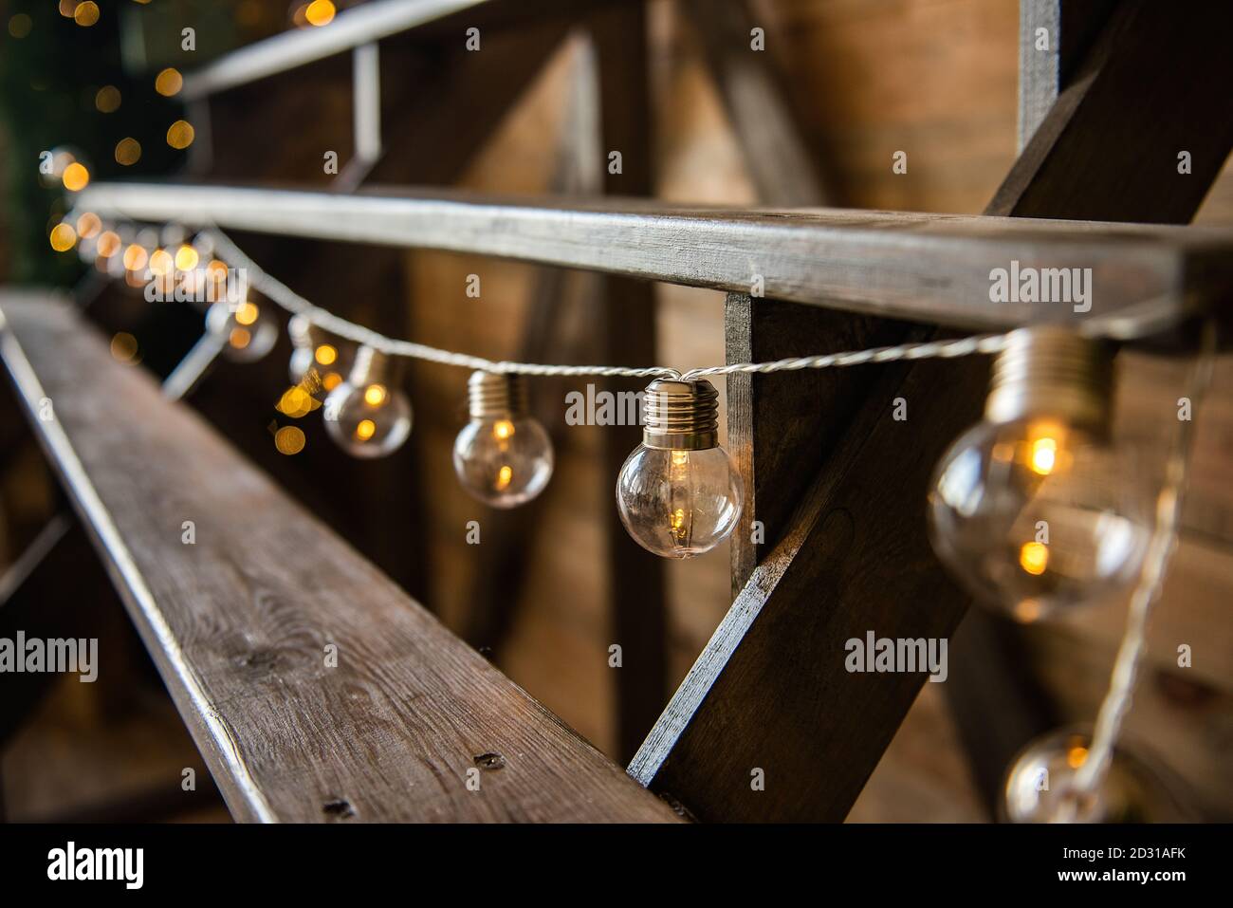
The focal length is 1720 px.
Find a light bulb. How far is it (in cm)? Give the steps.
Pixel: (1040, 484)
Edges: (1031, 620), (1053, 328)
Apparent size = √((1053 - 1031)² + (620 - 328)²) = 293 px
Real size ≈ 6.9 cm
Distance = focal length × real size / apparent size = 1720 × 6.9 / 293 = 40.5 cm
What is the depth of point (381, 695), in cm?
59.5
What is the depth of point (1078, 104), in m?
0.594
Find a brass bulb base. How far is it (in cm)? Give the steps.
Pixel: (1053, 379)
Edges: (993, 374), (1113, 384)
Apparent size = √((1113 - 993)² + (384 - 374)²) = 120 px
Real size ≈ 2.7 cm
Distance = focal length × real size / apparent size = 1720 × 2.7 / 120 = 38.7 cm
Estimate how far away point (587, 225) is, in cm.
58.7
